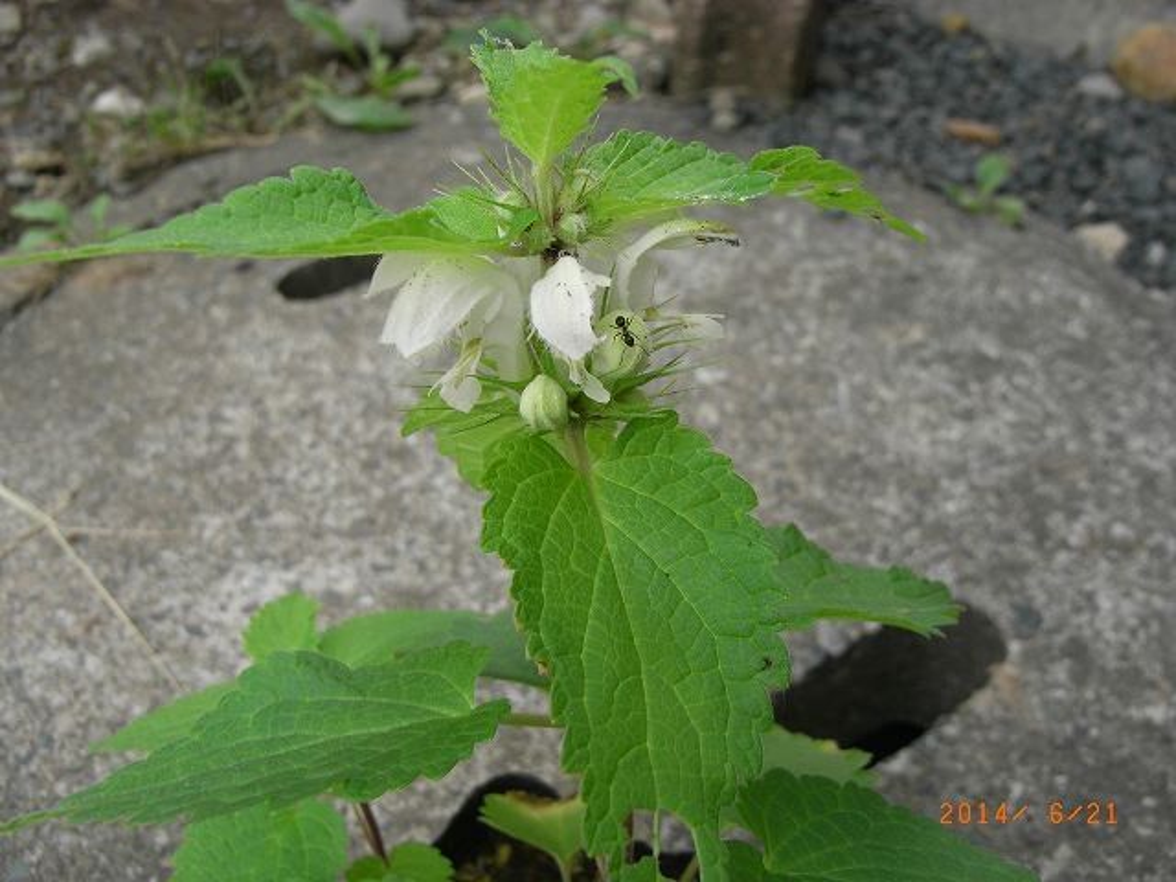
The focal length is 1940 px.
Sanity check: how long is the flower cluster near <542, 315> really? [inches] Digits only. 1.9
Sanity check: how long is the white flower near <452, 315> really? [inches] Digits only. 1.0
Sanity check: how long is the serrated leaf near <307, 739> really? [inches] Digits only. 2.8
